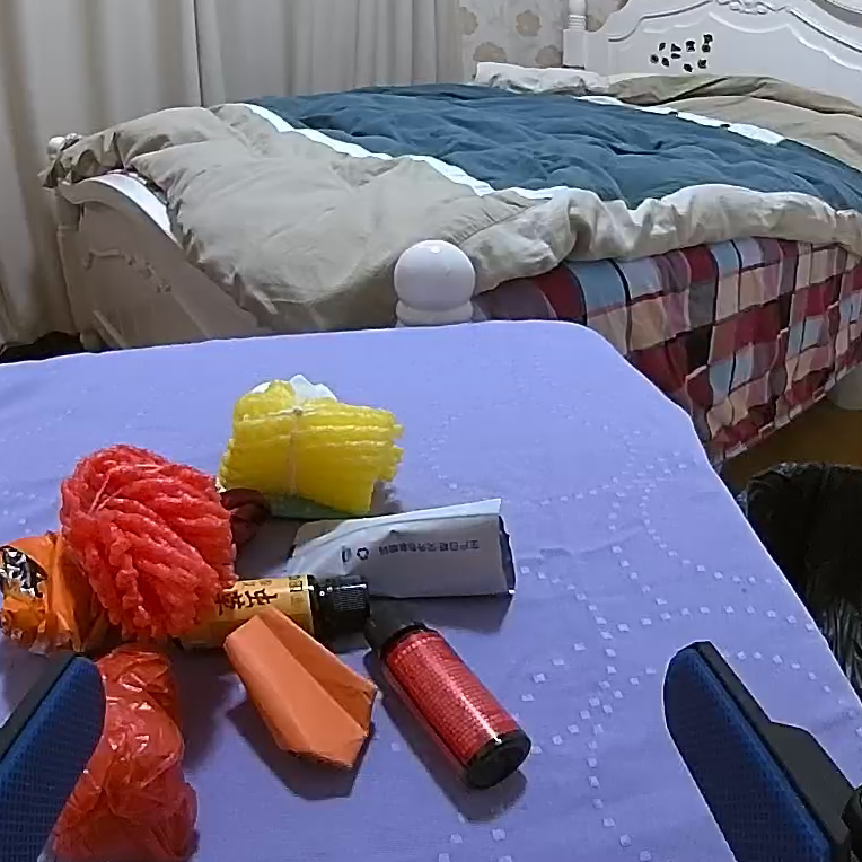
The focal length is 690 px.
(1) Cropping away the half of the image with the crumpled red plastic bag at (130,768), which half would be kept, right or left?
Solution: right
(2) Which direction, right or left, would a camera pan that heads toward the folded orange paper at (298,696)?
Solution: left
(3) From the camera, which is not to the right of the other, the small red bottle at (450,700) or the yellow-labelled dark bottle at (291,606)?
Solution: the yellow-labelled dark bottle
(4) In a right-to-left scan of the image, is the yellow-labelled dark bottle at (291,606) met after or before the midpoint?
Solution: after
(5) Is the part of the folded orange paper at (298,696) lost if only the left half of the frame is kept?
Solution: no
